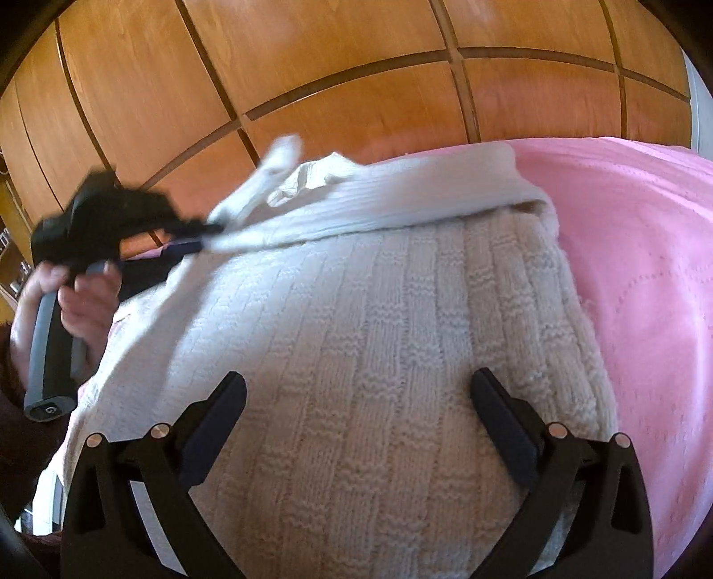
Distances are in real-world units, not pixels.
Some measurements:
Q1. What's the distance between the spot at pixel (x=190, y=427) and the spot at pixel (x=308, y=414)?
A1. The estimated distance from the spot at pixel (x=308, y=414) to the spot at pixel (x=190, y=427) is 5.8 centimetres.

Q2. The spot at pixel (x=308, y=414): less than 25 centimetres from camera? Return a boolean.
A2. True

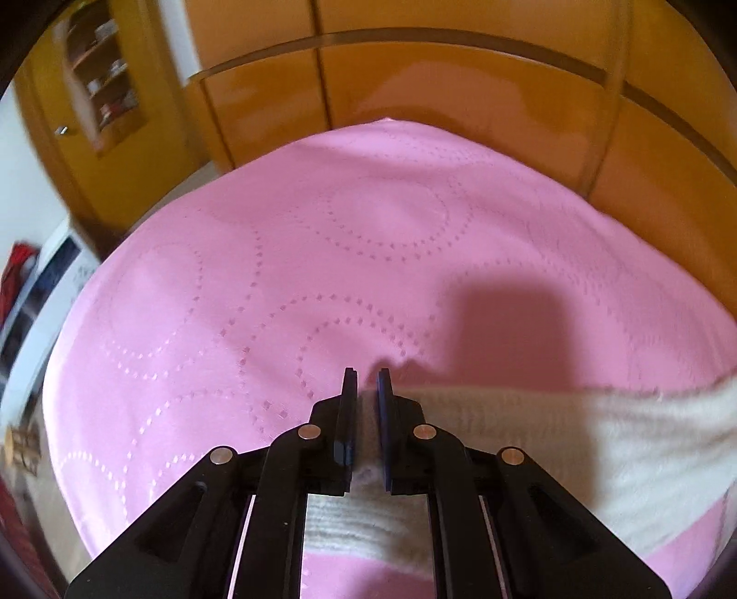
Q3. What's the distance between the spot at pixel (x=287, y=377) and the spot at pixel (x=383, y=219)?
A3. The estimated distance from the spot at pixel (x=383, y=219) to the spot at pixel (x=287, y=377) is 12.2 centimetres.

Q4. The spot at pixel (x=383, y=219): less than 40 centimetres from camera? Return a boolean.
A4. True

